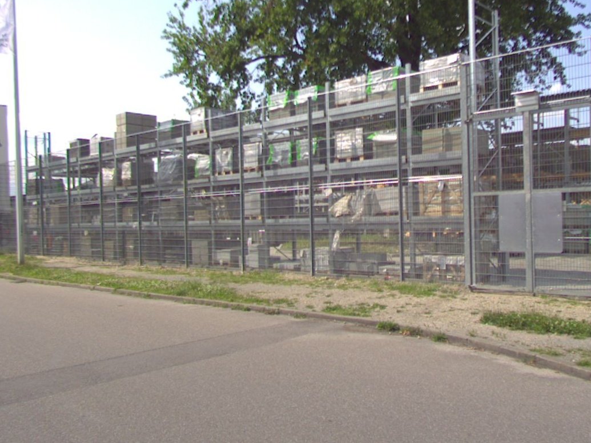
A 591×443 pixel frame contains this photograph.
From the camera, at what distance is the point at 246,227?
1476 centimetres

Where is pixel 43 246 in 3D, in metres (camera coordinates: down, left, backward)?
(0.98, 10.17, -23.74)

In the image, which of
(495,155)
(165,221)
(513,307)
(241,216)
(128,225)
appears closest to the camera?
(513,307)

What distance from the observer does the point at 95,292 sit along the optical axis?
42.4ft

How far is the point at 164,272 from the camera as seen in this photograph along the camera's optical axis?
1571 cm

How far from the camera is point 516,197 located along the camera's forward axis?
9706mm

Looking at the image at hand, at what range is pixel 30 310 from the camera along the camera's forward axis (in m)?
10.2

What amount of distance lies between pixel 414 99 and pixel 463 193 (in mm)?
2489

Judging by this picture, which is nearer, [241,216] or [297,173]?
[297,173]

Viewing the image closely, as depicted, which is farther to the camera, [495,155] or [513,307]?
[495,155]

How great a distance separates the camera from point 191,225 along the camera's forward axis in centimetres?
1676

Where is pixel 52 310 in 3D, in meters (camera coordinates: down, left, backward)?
(1.49, 4.16, -10.12)

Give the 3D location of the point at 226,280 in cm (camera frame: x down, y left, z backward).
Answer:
(131, 156, -1320)

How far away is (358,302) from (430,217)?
2.94m

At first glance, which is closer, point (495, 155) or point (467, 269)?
point (467, 269)

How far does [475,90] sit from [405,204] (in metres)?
2.74

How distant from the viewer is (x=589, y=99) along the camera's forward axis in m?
8.82

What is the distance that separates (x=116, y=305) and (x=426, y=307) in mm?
5705

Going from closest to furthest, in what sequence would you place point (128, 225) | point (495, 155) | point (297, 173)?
point (495, 155) < point (297, 173) < point (128, 225)

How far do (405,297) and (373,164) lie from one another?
3.80m

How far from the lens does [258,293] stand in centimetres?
1099

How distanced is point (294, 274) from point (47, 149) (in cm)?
1581

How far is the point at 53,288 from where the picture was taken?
13876 millimetres
